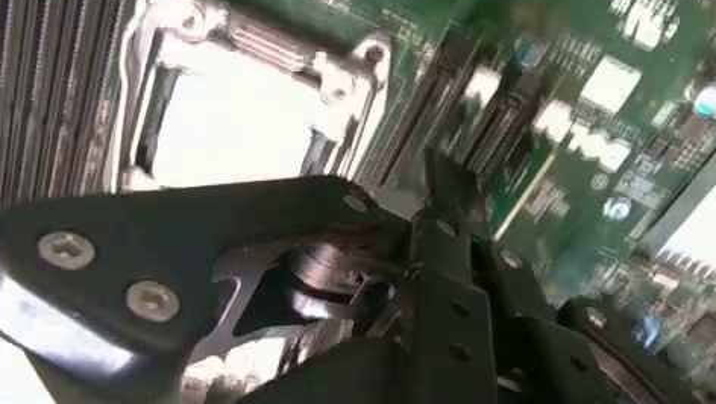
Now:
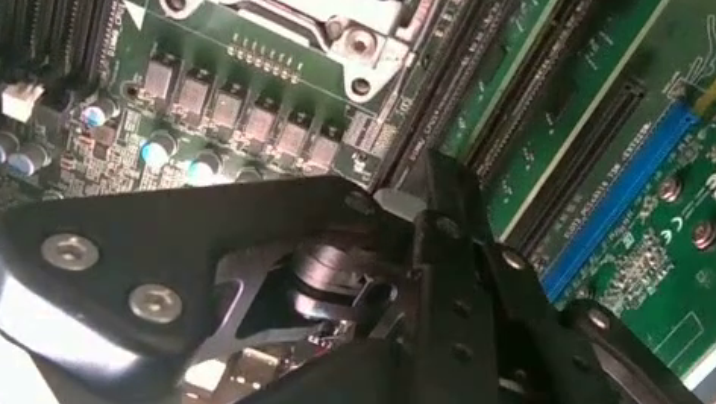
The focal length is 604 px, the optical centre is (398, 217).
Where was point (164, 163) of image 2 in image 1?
hidden
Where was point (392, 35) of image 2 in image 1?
hidden
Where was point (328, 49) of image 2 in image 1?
hidden
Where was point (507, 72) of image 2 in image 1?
hidden
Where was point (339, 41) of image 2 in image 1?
hidden
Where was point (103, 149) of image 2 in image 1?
hidden
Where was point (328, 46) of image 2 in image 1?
hidden
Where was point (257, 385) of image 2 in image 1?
out of view
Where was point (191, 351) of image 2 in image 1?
on the gripper
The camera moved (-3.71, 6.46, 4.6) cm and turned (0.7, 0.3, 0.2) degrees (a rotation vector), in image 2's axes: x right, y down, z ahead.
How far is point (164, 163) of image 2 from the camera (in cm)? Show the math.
Match in image 1: hidden, so can't triangulate
Depth: about 19.0 cm
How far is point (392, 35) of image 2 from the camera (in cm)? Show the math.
Match in image 1: hidden, so can't triangulate
Depth: about 16.6 cm
